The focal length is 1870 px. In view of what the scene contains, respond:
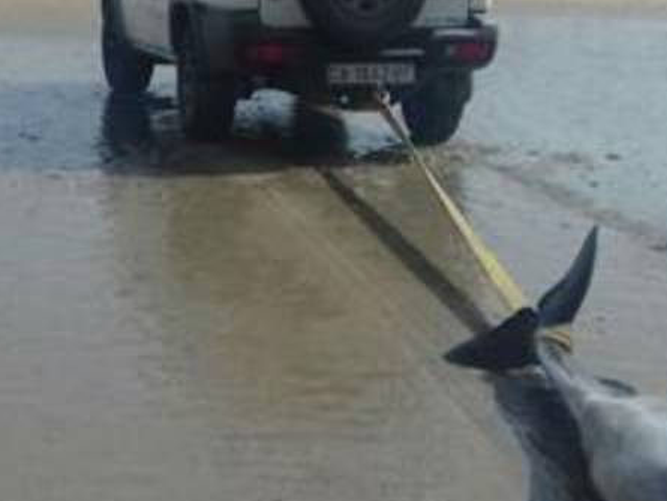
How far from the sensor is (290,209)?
967cm

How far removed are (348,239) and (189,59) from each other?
10.3 feet

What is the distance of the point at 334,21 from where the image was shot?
424 inches

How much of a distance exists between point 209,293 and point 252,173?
306 centimetres

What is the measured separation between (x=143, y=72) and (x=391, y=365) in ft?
25.5

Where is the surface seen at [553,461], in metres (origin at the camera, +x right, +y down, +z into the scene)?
(0.68, 0.65, 5.76)

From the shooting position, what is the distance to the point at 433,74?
37.0 ft

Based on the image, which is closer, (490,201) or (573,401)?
(573,401)

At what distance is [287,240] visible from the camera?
8.89 m

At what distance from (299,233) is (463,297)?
1439 millimetres

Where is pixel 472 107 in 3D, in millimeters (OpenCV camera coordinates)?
(1050, -1076, 14094)

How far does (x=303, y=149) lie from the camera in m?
11.6

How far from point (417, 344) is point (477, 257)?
4.39 feet

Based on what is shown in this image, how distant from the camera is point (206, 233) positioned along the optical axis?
902cm

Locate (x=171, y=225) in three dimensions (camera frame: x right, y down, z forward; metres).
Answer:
(-0.79, -0.12, 9.12)

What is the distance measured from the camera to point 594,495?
5.41 m

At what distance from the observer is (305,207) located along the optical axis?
9721 mm

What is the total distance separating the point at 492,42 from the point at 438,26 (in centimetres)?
39

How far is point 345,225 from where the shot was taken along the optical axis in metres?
9.26
